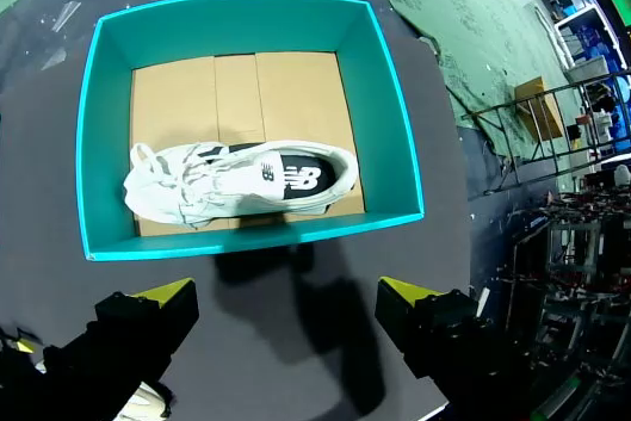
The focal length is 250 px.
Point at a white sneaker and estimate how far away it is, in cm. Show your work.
Location: (239, 180)
Edge pixels: (241, 149), (242, 216)
Apparent size = √((242 - 241)² + (216 - 149)²) = 67 px
Physical size ≈ 7.4 cm
Depth = focal length × physical size / apparent size = 250 × 7.4 / 67 = 27.6 cm
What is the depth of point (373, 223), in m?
0.243
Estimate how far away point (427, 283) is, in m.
0.414
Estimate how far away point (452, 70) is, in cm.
141.3
